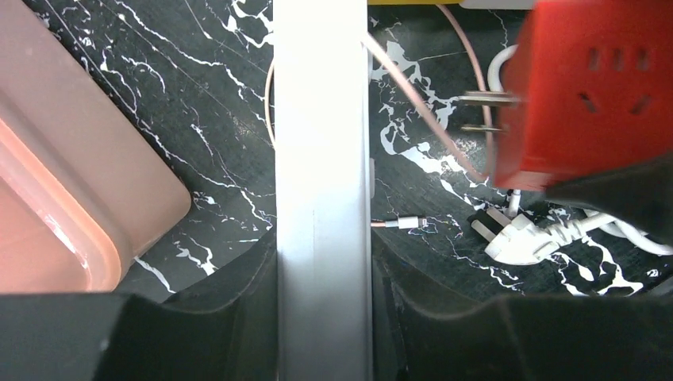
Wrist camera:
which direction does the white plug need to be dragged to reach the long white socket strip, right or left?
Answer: Left
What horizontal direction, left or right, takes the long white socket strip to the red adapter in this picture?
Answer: Right
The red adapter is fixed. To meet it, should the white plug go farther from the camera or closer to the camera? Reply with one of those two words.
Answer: Closer
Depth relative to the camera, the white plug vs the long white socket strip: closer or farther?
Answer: Farther
